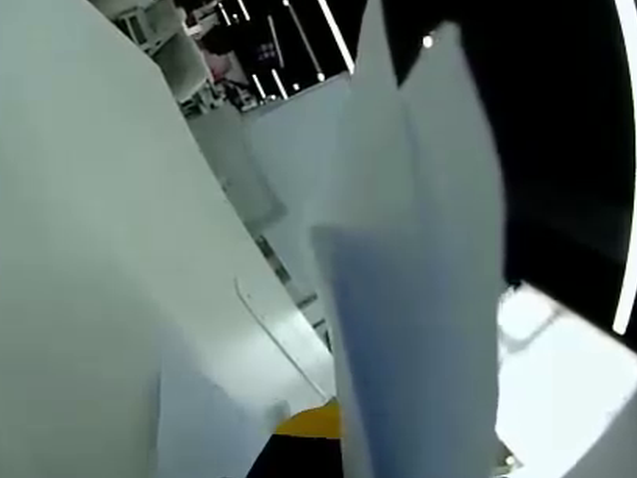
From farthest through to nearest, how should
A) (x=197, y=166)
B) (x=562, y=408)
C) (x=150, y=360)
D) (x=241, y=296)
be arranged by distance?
(x=562, y=408) > (x=197, y=166) > (x=241, y=296) > (x=150, y=360)

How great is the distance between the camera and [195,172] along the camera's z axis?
629 mm

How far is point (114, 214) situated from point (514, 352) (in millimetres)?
3128

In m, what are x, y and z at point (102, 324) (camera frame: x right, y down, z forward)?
(-0.106, 0.039, 0.130)

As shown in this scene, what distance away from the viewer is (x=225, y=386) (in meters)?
0.223

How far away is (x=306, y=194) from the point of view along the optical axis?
1.358 meters

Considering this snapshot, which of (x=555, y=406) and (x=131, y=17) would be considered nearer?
(x=555, y=406)

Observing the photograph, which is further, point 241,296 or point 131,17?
point 131,17

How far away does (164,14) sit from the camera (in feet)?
8.092

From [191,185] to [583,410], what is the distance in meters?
2.878

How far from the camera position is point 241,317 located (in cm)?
37.6

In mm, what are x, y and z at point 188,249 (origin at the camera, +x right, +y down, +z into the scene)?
(-137, 10, 327)

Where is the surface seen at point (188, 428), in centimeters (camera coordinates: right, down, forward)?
(-7.2, 9.8, 14.3)

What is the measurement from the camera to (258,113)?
44.81 inches

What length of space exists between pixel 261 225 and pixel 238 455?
97.7 centimetres

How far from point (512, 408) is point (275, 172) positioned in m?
2.471

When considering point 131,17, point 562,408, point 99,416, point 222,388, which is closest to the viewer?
point 99,416

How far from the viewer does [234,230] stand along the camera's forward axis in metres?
0.740

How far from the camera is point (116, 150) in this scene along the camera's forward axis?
0.822 feet

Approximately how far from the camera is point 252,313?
44.0 centimetres

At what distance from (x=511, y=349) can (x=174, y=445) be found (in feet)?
10.269

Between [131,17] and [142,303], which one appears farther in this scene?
[131,17]

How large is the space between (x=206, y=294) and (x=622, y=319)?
269.9 centimetres
